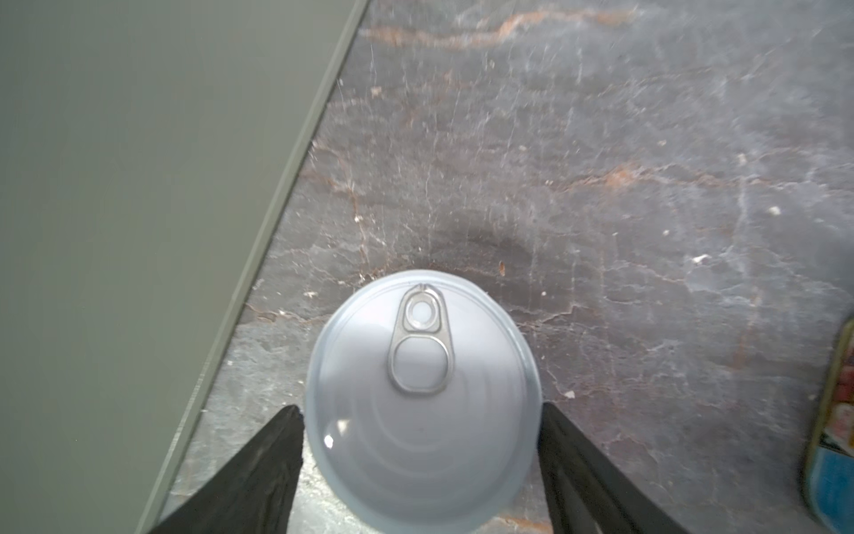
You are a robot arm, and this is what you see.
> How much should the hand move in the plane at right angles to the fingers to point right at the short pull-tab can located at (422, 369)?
0.2 cm to the right and 1.3 cm up, then it's aligned.
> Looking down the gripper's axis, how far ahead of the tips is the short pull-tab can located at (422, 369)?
Something like 1.0 cm.
